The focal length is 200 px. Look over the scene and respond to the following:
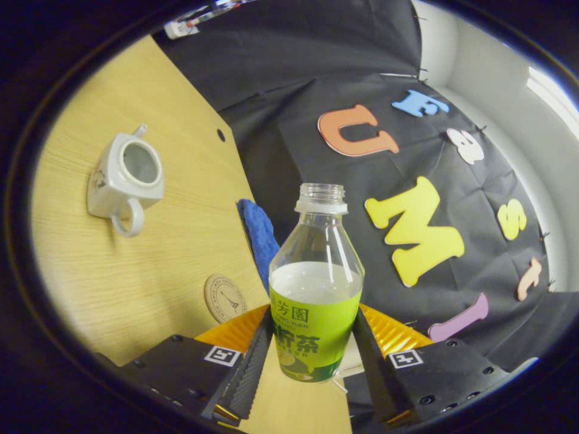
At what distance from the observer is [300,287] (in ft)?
0.314

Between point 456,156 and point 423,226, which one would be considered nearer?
point 423,226

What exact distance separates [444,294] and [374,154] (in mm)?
651

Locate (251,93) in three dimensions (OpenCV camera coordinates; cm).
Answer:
(-22.4, -70.7, 78.9)

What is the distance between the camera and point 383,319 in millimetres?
95

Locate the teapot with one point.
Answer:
(126, 175)

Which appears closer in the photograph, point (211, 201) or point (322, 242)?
point (322, 242)

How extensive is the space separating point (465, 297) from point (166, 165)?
0.930 meters

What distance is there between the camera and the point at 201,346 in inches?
2.53

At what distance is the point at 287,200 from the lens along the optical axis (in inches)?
25.65

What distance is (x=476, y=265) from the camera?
1.470ft

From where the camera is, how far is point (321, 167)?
0.670m

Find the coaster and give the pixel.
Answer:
(225,299)

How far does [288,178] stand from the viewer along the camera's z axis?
2.210ft

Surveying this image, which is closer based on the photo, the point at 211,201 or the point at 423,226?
the point at 211,201

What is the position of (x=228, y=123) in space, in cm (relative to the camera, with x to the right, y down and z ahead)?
(-31.8, -52.2, 82.9)

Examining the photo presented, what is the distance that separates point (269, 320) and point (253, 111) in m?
0.995

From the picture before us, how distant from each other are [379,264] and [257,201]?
0.474 m

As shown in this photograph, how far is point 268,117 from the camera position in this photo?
80.8cm

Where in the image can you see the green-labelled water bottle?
(316, 289)
